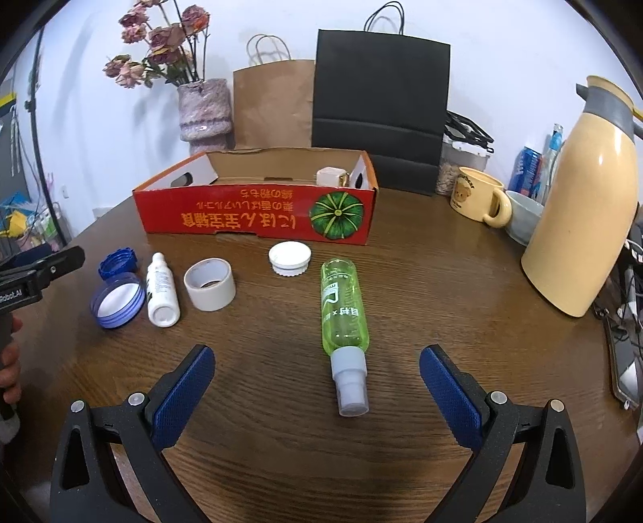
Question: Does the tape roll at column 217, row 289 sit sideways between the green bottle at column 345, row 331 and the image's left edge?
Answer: yes

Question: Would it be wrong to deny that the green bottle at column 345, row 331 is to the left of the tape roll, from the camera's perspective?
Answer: no

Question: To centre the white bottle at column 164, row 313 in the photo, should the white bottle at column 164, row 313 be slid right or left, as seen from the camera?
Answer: right

